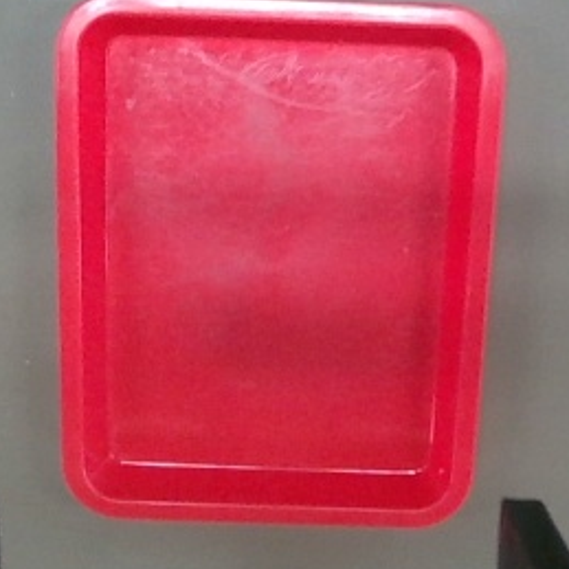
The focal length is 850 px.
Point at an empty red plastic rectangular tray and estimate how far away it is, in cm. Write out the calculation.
Location: (277, 260)
Endpoints: (266, 521), (282, 2)
Span in the image = √((282 − 266)² + (521 − 2)²) = 519 px
Actual span ≈ 33.0 cm
Depth = focal length × actual span ÷ span in the image = 850 × 33.0 ÷ 519 = 54.0 cm
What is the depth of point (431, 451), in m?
0.575
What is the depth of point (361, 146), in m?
0.538
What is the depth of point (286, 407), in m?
0.570
